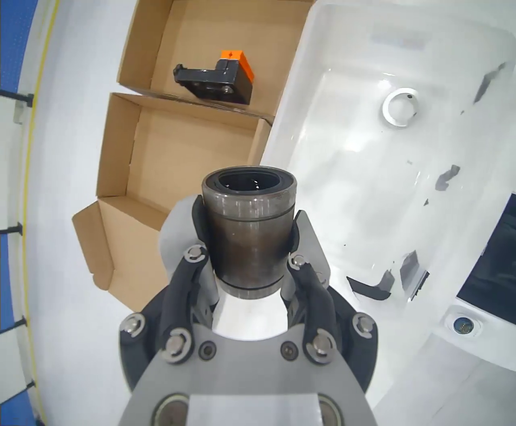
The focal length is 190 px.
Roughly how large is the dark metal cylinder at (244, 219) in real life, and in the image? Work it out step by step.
True size ≈ 7.9 cm
Endpoints: (237, 296), (249, 166)
Size in pixels = √((249 − 237)² + (296 − 166)²) = 131 px
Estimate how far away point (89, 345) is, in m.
1.738
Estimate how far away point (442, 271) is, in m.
0.246
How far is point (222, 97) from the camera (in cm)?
31.1
